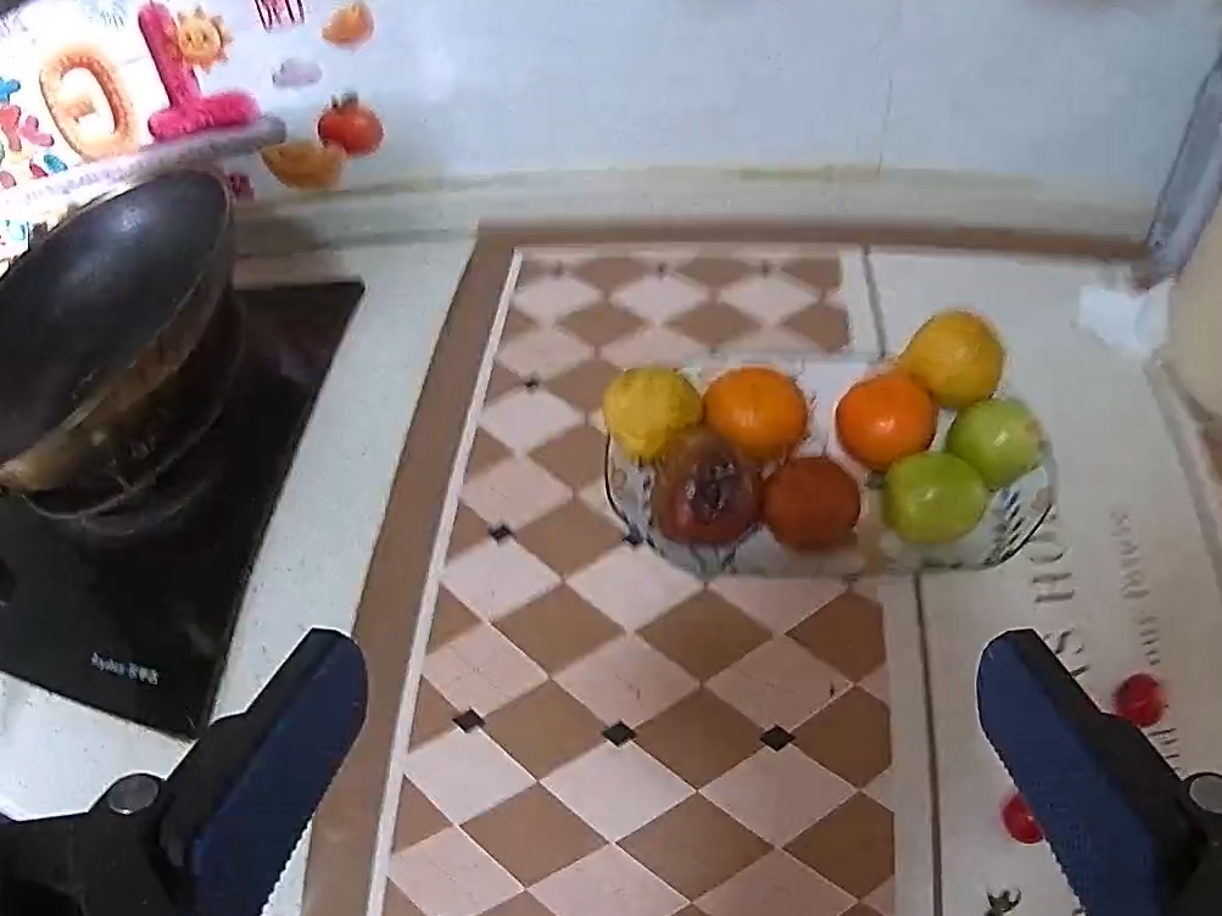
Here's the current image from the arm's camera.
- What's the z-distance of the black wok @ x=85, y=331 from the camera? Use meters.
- 0.497 m.
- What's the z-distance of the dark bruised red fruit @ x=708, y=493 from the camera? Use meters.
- 0.388 m.
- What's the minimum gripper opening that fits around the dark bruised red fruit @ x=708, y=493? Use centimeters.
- 5.7 cm.
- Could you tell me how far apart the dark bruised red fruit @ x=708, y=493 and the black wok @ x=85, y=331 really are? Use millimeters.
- 544 mm.
